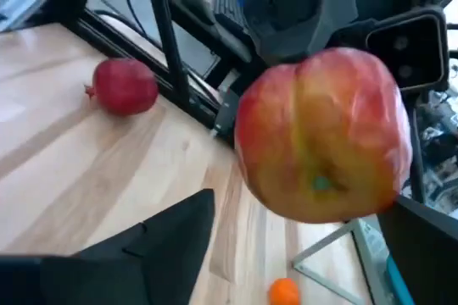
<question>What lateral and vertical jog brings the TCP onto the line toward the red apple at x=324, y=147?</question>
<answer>0.5 cm to the right; 2.8 cm up.</answer>
